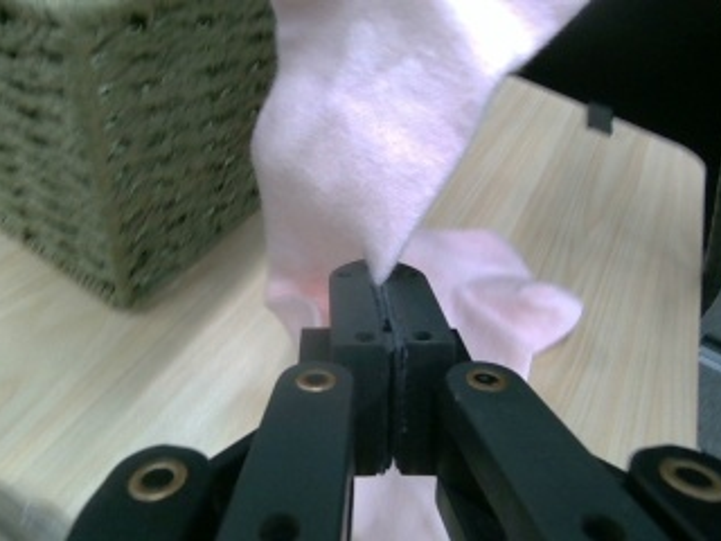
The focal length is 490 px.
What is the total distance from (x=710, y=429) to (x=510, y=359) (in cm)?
110.4

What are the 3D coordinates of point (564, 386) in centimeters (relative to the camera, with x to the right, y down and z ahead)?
(9.1, 5.2, 22.4)

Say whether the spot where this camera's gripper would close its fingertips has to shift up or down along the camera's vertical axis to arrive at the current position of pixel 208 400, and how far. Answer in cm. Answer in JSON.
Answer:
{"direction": "down", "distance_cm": 4.1}

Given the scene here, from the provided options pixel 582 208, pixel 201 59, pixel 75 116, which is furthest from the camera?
pixel 582 208

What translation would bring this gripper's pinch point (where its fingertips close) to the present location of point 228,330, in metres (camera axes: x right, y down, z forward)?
(-0.057, 0.018, 0.088)

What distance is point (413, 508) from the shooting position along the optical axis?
172mm

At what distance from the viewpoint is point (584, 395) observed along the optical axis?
0.223 meters

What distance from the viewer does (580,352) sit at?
0.786 feet

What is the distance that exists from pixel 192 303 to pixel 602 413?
185mm

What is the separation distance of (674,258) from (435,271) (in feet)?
0.551

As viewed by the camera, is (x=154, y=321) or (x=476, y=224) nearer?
(x=154, y=321)

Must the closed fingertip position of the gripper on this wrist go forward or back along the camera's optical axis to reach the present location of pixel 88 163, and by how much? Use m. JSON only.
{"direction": "forward", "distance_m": 0.030}

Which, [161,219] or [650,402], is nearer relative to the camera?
[161,219]

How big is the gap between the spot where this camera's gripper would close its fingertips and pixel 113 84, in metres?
0.096

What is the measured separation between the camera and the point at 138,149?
0.155 meters

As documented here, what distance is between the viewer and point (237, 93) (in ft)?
0.623

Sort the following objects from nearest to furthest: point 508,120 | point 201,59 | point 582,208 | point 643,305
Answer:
point 201,59
point 643,305
point 582,208
point 508,120

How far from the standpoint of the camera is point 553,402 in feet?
0.711

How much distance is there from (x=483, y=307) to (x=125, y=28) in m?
0.183

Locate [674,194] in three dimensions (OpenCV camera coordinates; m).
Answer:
(0.224, -0.054, 0.363)

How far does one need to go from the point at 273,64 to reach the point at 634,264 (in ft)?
0.764

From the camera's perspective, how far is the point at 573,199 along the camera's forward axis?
1.079ft

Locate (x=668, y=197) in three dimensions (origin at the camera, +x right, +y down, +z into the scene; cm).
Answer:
(21.7, -5.2, 36.0)

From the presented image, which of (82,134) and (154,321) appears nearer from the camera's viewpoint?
(82,134)

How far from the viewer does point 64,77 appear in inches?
4.91

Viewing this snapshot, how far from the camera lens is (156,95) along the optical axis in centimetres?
15.1

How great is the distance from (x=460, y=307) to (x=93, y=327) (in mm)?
162
